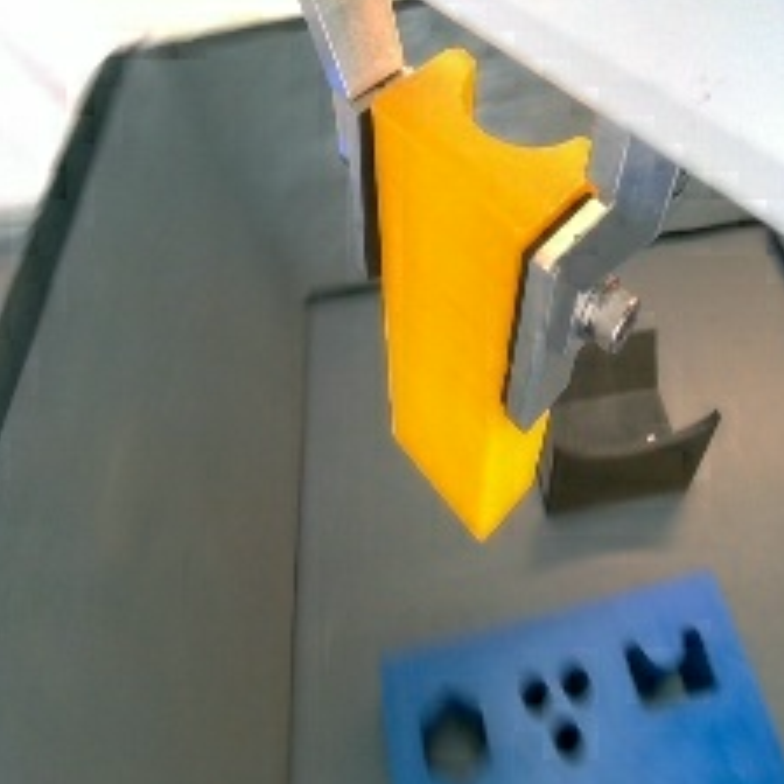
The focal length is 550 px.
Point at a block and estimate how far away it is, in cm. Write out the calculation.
Location: (624, 733)
Endpoints: (389, 762), (768, 721)
Apparent span = sqrt((768 - 389)**2 + (762 - 721)**2) = 381 px
True span ~ 22.9 cm
Depth = focal length * true span / apparent span = 550 * 22.9 / 381 = 33.1 cm
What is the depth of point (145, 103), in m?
0.51
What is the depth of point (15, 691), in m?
0.28
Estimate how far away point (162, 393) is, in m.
0.41
